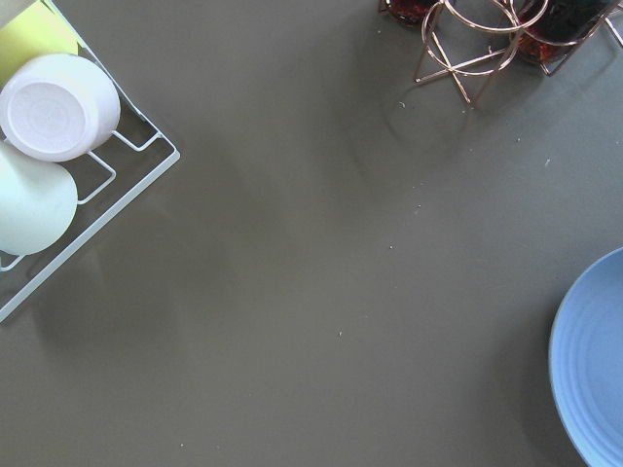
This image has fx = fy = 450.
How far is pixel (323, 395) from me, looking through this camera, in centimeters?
Its depth is about 39.2 cm.
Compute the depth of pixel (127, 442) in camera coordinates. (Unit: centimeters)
Roughly 38.3 cm from the viewpoint.
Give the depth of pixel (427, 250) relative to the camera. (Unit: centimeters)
Roughly 42.3 cm from the viewpoint.
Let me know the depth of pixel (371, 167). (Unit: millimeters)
Somewhere near 443 mm.
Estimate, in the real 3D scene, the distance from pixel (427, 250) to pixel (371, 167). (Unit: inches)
Just about 3.8 in.
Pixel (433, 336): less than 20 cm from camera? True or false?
false
